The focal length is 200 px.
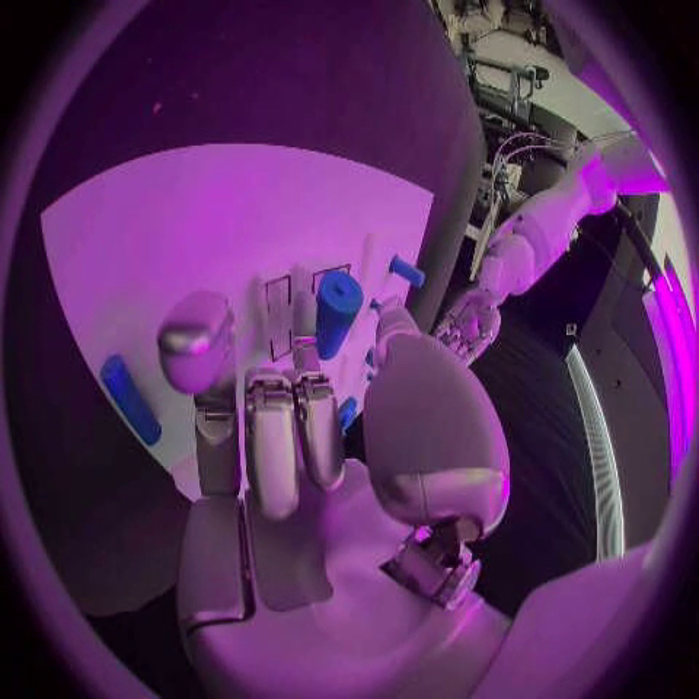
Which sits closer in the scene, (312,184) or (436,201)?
(312,184)

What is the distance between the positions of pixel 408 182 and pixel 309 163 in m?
0.148

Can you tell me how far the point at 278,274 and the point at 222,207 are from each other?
5.5 cm

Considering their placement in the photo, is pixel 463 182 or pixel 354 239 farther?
pixel 463 182

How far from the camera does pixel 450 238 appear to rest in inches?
17.02

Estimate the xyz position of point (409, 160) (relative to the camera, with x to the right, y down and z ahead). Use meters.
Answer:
(0.074, -0.173, 0.182)

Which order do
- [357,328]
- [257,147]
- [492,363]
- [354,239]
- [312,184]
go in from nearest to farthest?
[257,147]
[312,184]
[354,239]
[357,328]
[492,363]

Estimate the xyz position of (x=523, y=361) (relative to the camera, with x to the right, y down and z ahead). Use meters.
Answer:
(1.776, 0.105, 1.505)

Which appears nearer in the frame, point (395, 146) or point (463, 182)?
point (395, 146)

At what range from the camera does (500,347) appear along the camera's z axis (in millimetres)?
1565

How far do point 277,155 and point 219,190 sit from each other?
0.038 m

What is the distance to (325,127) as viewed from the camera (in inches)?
4.02

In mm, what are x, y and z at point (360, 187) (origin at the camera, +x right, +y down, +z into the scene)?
(13, -112, 150)

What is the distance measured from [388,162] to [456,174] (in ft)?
0.864

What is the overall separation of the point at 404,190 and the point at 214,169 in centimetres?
20.0

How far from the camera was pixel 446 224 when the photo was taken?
36.8 cm

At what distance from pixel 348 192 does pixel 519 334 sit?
269.7cm

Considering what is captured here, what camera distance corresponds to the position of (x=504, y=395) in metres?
1.174

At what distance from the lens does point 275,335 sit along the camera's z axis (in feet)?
0.498

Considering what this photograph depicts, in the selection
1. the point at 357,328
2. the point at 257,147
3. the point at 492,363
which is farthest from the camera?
the point at 492,363

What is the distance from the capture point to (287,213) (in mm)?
115

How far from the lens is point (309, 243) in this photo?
139mm

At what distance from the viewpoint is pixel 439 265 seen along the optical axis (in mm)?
441
